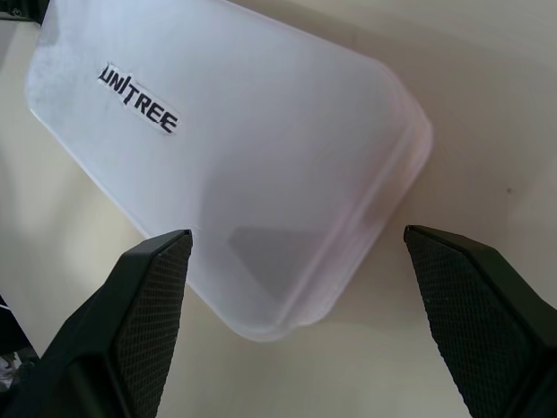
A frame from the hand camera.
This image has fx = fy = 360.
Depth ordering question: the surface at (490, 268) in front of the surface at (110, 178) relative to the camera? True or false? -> True.
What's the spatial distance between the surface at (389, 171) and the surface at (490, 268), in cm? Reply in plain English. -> The Euclidean distance from the surface at (389, 171) to the surface at (490, 268) measures 3.3 centimeters.
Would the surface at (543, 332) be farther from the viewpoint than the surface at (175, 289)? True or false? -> False.
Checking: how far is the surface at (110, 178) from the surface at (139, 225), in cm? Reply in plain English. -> The vector from the surface at (110, 178) to the surface at (139, 225) has a length of 2.7 centimeters.
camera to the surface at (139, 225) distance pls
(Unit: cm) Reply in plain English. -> The range from the camera to the surface at (139, 225) is 13.2 centimeters.
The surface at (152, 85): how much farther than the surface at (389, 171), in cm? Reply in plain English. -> The difference in camera distance, the surface at (152, 85) minus the surface at (389, 171), is 4.2 centimeters.
